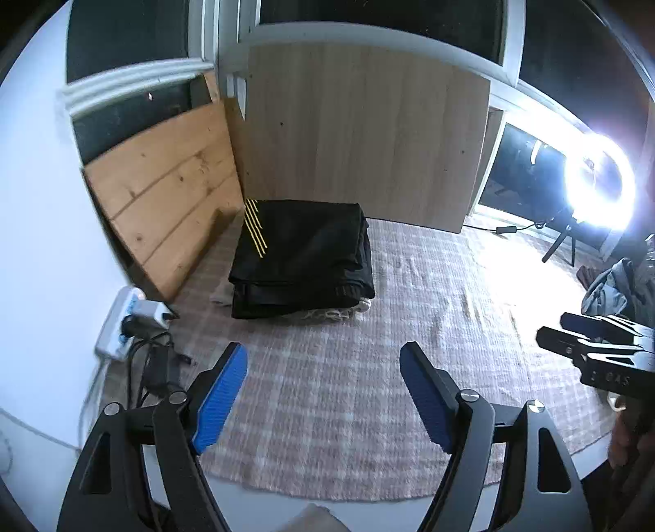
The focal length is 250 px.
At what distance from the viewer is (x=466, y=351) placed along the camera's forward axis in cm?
35.3

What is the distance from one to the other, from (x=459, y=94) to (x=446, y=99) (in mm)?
34

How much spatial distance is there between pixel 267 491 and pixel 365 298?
0.317m

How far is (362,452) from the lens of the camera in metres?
0.252

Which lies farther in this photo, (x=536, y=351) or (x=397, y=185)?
(x=397, y=185)

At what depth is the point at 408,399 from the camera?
0.302 m

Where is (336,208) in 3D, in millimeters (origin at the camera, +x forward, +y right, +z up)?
(505, 25, 141)

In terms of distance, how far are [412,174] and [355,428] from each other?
0.518 m

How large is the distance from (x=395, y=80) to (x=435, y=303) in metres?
0.453

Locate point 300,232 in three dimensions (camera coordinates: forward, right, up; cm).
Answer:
(45.3, -4.4, 8.2)

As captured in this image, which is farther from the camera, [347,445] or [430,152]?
[430,152]

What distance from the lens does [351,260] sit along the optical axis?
409mm

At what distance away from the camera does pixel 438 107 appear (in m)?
0.398

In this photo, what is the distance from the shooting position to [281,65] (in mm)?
393

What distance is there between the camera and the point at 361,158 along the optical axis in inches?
20.52

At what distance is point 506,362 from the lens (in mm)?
335

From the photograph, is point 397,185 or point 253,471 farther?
point 397,185

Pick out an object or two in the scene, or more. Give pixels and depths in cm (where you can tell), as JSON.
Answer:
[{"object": "tripod", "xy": [560, 240]}, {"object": "checked rug", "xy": [328, 401], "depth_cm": 29.8}]
